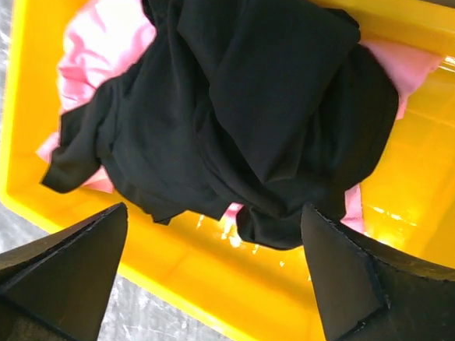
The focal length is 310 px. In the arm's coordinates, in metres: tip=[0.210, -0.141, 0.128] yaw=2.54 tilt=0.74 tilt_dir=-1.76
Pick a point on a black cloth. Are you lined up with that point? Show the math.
Black cloth: at (254, 105)
Where the gripper would land, going straight down: (236, 194)
Error right in the picture: about 0.012 m
Error up in the picture: about 0.051 m
Picture right, in the arm's axes = (cos(yaw), sin(yaw)) = (cos(2.54), sin(2.54)) = (-0.824, 0.566)
Picture up, in the arm's axes = (-sin(yaw), cos(yaw)) = (-0.566, -0.824)
Move = error right * picture right + error up * picture up = 0.012 * (-0.824, 0.566) + 0.051 * (-0.566, -0.824) = (-0.039, -0.035) m
Target = tip + move = (0.210, -0.141) + (-0.039, -0.035) = (0.171, -0.176) m
Distance to move = sqrt((-0.039)^2 + (-0.035)^2) = 0.052 m
Lined up (within 0.02 m)? 0.052 >= 0.02, so no
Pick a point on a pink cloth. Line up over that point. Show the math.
Pink cloth: at (111, 32)
Where the gripper would land, going straight down: (236, 194)
Error right in the picture: about -0.133 m
Error up in the picture: about 0.115 m
Picture right, in the arm's axes = (cos(yaw), sin(yaw)) = (cos(2.54), sin(2.54)) = (-0.824, 0.566)
Picture up, in the arm's axes = (-sin(yaw), cos(yaw)) = (-0.566, -0.824)
Move = error right * picture right + error up * picture up = -0.133 * (-0.824, 0.566) + 0.115 * (-0.566, -0.824) = (0.045, -0.170) m
Target = tip + move = (0.210, -0.141) + (0.045, -0.170) = (0.255, -0.311) m
Distance to move = sqrt(0.045^2 + (-0.170)^2) = 0.176 m
Lined up to begin with (within 0.02 m)? 0.176 >= 0.02, so no
